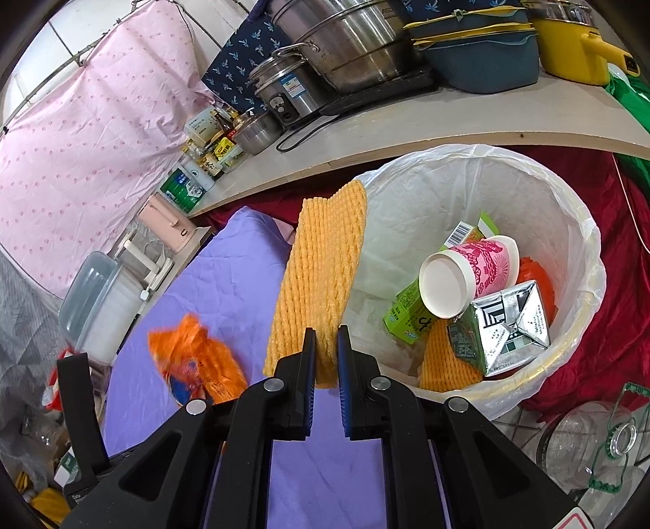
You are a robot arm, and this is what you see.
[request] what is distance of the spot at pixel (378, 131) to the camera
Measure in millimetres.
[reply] 343 mm
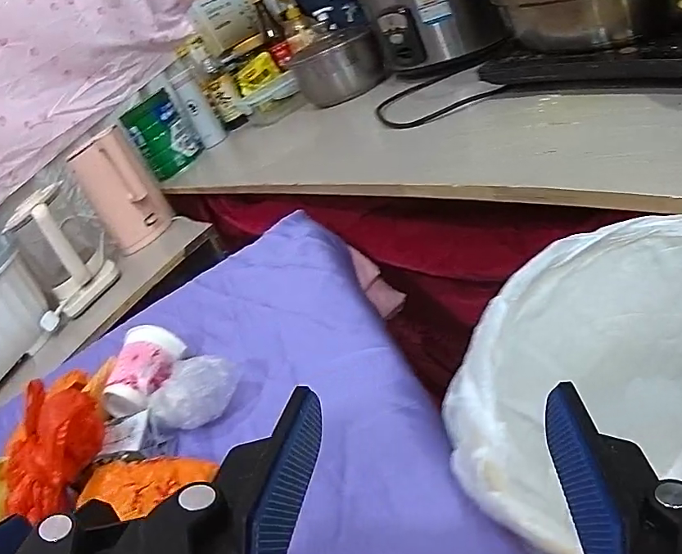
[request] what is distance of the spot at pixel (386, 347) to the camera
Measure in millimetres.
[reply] 400 mm
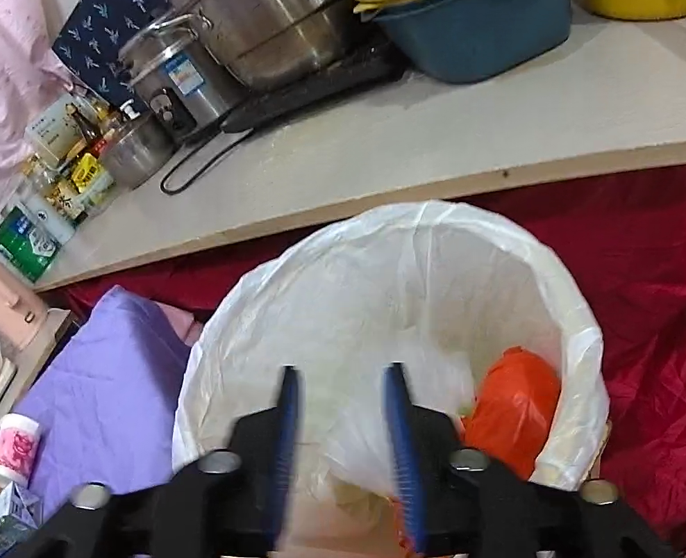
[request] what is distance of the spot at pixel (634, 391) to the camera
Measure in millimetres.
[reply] 521 mm
